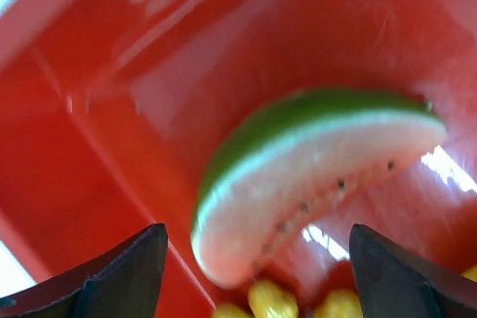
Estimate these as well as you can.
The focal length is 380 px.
**Question:** Is the red tray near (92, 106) right of the gripper or left of it?
A: right
B: left
**Answer:** B

**Question:** gripper to the watermelon slice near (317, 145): go left or go right?
A: left
B: right
**Answer:** B

